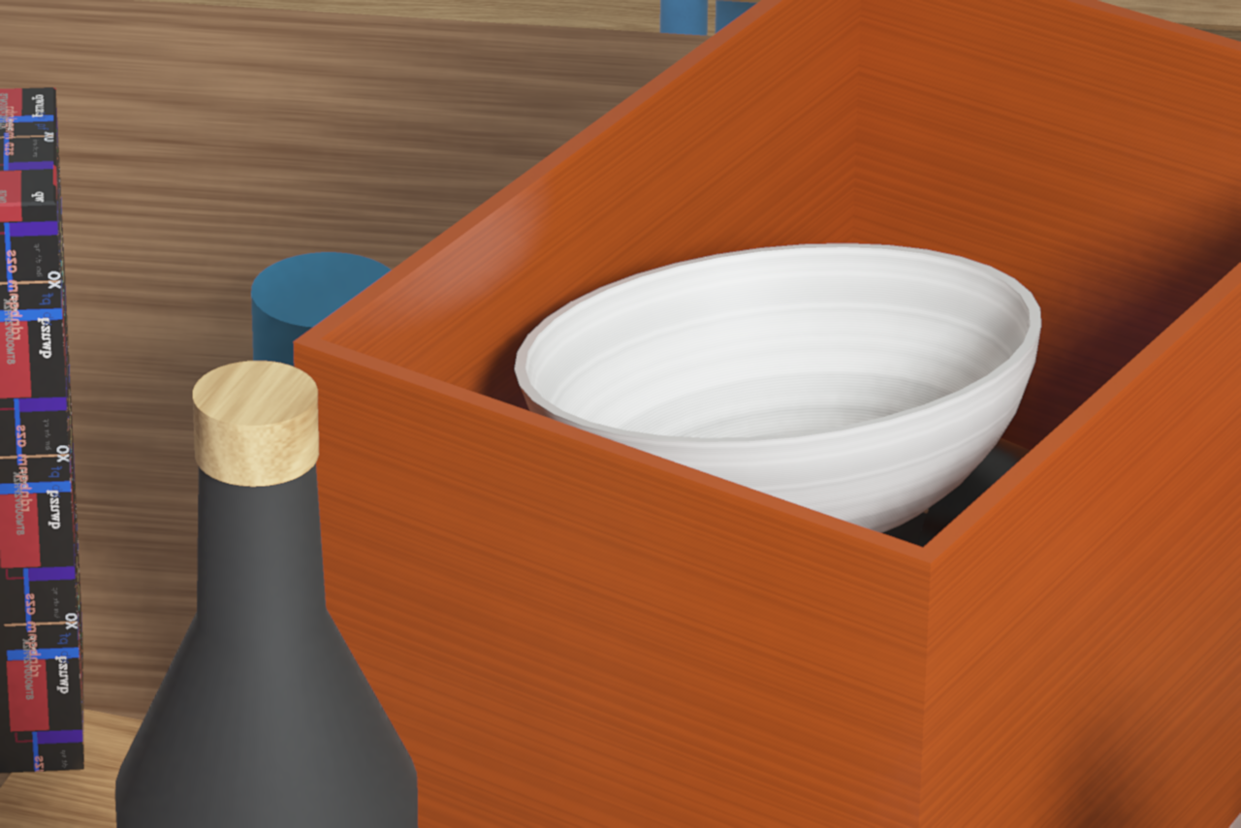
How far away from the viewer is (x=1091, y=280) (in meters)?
1.745

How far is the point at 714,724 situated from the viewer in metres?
1.502

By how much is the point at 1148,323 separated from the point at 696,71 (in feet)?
0.574

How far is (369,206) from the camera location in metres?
2.041

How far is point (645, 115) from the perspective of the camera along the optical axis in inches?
64.88

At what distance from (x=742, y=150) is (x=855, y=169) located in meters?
0.079

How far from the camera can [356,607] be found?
1558mm

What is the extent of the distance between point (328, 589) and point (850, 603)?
0.176m

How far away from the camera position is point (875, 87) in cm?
175.8

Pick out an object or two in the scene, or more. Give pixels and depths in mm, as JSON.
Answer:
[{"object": "bowl", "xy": [798, 370], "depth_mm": 1636}]

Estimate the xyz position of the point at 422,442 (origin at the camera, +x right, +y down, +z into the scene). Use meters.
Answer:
(-0.054, 0.008, 1.516)

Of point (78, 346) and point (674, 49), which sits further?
point (674, 49)

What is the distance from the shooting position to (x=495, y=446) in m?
1.501

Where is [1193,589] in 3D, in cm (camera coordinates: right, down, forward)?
(16.3, 5.0, 159.5)

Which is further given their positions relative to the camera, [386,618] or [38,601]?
[38,601]

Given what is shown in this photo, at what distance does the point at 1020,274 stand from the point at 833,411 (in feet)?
0.499

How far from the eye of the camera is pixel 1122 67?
1.702 m

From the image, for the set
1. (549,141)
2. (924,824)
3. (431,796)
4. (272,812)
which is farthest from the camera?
(549,141)
